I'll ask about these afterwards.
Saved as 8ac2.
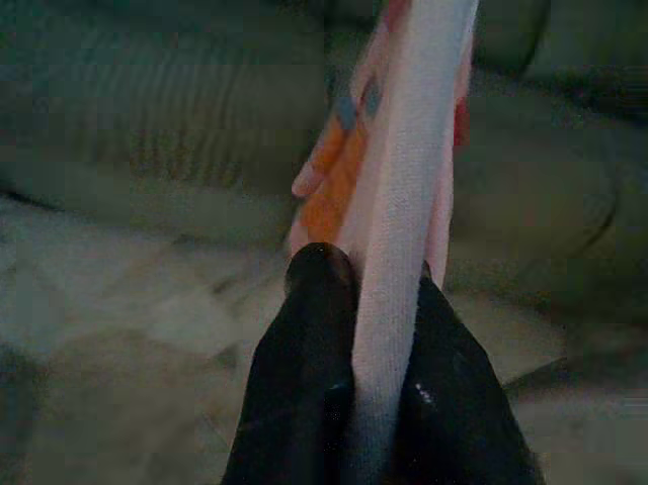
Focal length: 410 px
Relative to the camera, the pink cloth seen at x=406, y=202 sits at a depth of 64 millimeters.
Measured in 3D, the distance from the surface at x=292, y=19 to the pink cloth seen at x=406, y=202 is 903 millimeters.
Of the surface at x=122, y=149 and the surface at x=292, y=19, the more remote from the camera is the surface at x=292, y=19.
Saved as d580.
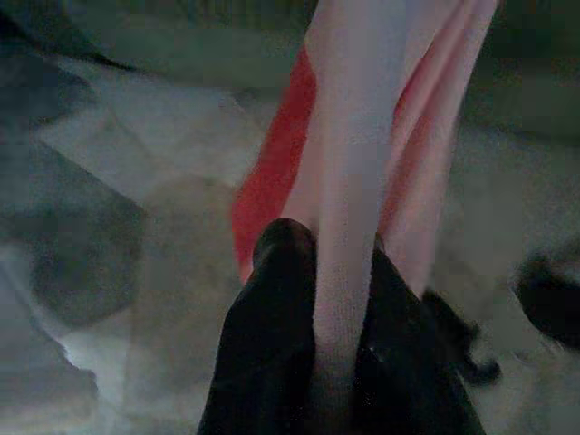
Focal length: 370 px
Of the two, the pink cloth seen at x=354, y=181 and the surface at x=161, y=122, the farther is the surface at x=161, y=122.
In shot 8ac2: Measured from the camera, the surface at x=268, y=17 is 803 millimeters away.
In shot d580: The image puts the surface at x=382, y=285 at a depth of 64 millimeters.
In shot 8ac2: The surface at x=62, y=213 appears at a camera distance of 868 millimeters.
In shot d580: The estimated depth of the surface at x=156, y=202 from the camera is 722 millimeters.
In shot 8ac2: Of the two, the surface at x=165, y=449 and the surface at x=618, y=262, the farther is the surface at x=618, y=262.
